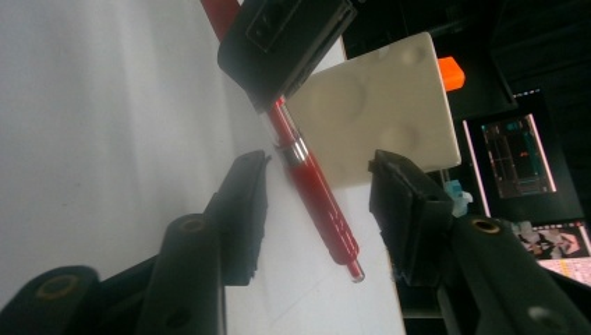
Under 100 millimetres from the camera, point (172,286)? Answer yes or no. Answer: yes
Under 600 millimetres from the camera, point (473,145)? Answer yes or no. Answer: no
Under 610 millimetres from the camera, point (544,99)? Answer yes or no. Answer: no
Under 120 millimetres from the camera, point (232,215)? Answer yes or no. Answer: yes
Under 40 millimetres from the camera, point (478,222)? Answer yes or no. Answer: no
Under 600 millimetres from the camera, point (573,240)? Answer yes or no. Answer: no
